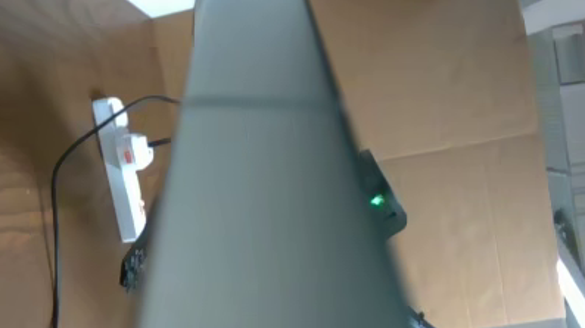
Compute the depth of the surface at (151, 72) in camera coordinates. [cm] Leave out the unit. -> 98.7
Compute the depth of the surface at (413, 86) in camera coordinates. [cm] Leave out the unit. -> 106.4
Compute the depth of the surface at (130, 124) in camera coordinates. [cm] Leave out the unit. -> 79.0
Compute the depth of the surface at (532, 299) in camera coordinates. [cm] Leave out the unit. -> 111.5
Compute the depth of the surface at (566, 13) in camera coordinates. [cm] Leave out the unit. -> 286.1
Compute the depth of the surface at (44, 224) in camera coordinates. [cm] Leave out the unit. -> 46.6
